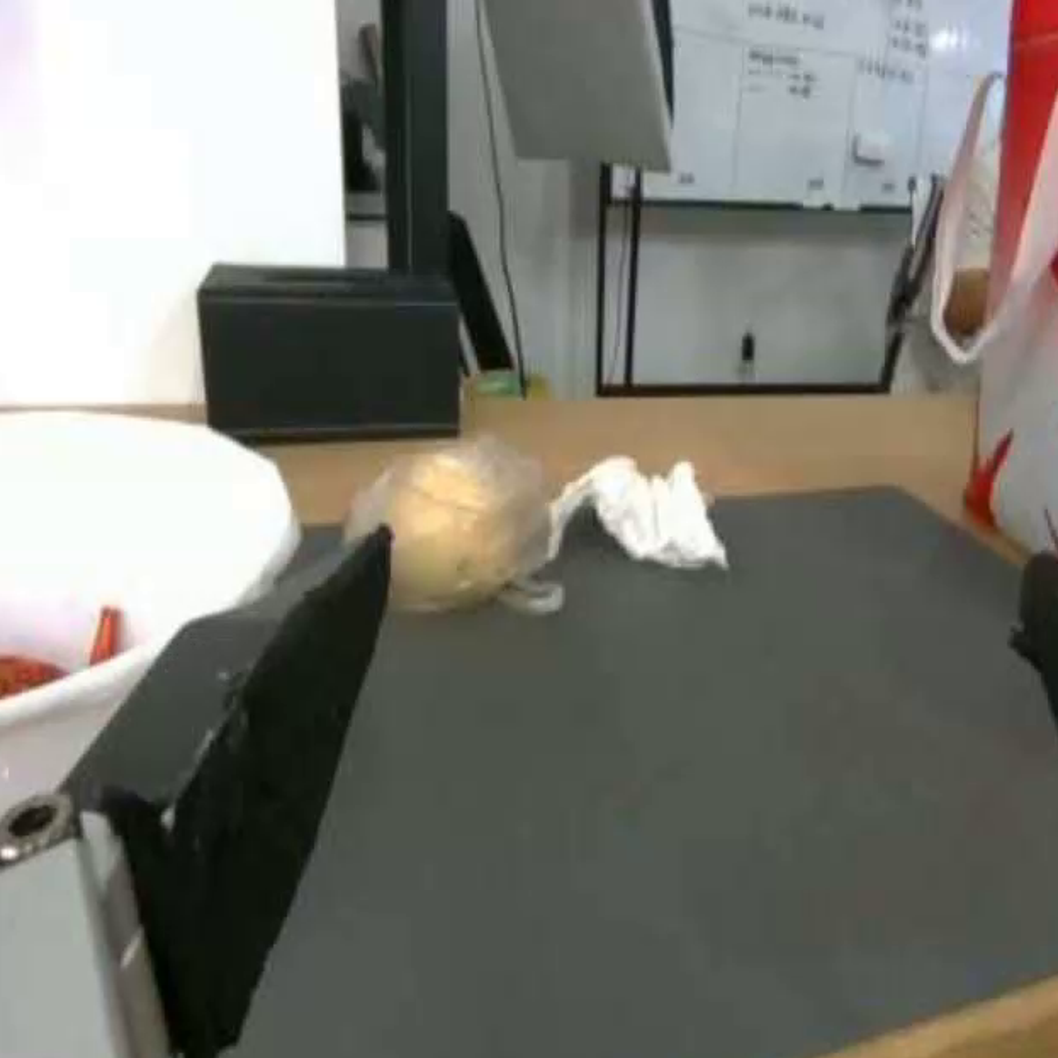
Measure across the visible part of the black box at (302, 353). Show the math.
Actual size ≈ 19.9 cm
Edge pixels: (202, 353), (461, 353)
Size in the image = 461 - 202 = 259 px
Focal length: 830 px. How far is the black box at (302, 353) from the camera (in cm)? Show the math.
Depth = focal length · actual size / size in the image = 830 · 19.9 / 259 = 63.8 cm
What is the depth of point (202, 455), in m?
0.358
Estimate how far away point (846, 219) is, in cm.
345.3
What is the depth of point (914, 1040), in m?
0.270
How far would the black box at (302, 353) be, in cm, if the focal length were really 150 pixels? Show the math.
Depth = focal length · actual size / size in the image = 150 · 19.9 / 259 = 11.5 cm
